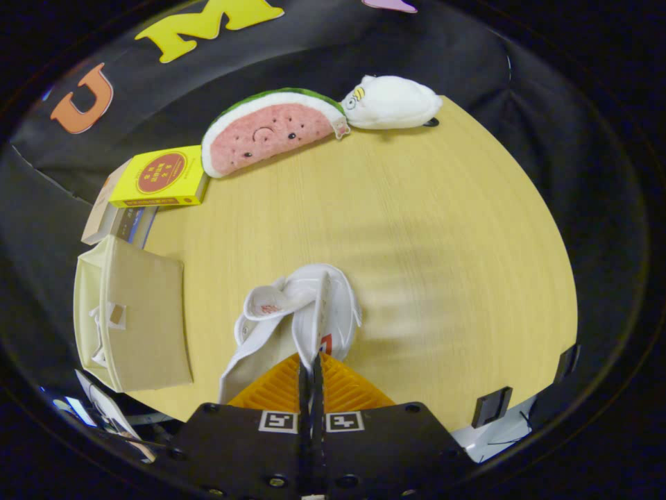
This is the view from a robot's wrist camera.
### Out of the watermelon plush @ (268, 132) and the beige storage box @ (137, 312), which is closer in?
the beige storage box

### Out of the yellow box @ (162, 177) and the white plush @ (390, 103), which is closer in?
the white plush

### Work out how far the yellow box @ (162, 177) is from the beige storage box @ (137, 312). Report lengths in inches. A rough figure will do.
about 13 in

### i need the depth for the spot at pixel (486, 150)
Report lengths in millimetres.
about 336 mm

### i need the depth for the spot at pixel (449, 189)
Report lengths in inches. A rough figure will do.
about 12 in

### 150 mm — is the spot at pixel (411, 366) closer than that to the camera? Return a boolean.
false

